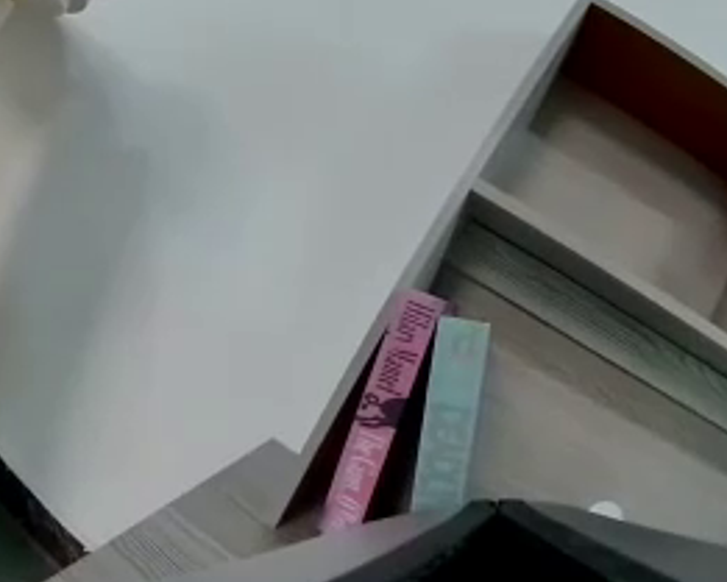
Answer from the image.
From the viewpoint of this photo, point 683,118 is 33 cm away.
Between point 630,87 and point 174,271, the nearer to the camera turns out to be point 630,87.
The nearer to the camera, of point 171,357 and point 511,299, is point 511,299.
